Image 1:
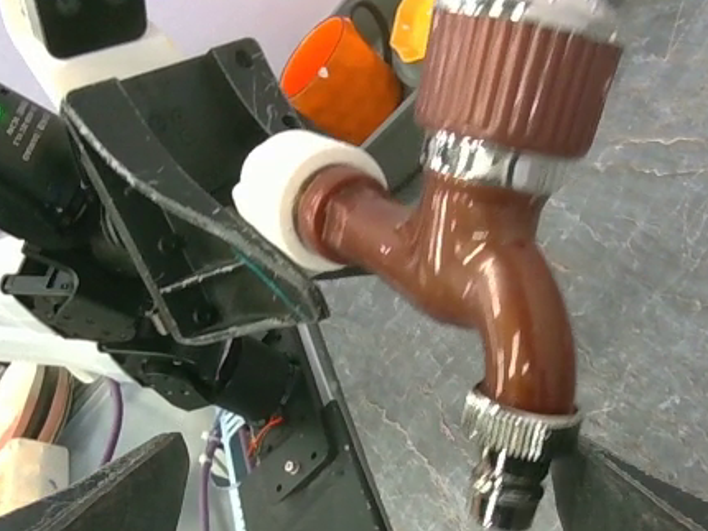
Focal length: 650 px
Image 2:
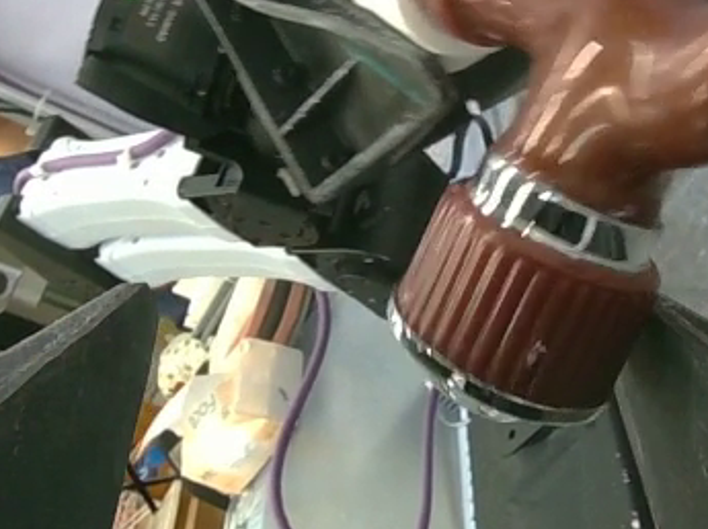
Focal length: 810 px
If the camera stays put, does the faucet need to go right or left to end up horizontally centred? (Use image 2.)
left
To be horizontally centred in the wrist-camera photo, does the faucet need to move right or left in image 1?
left
